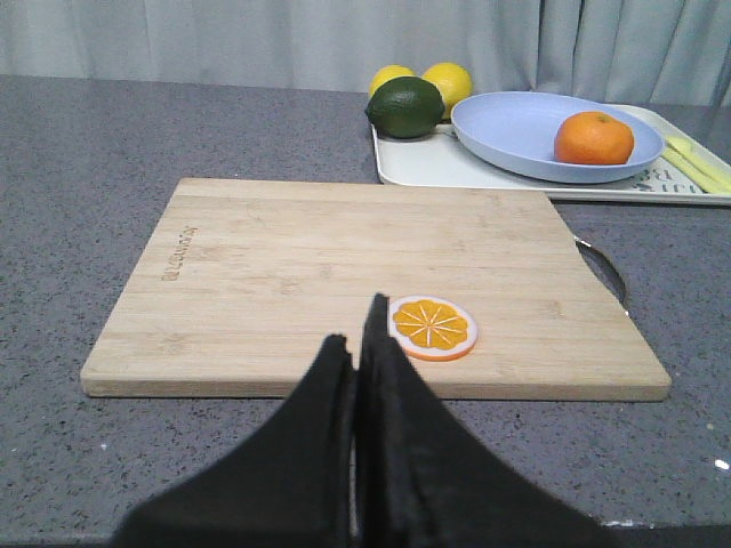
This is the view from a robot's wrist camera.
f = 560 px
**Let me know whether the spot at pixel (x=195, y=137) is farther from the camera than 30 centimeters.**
yes

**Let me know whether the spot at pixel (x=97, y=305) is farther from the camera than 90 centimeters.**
no

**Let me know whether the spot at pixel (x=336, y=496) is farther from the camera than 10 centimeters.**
no

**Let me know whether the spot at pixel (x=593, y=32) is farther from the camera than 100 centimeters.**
no

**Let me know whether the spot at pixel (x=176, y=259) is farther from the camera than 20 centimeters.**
yes

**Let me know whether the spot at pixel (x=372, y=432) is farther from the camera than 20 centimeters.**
no

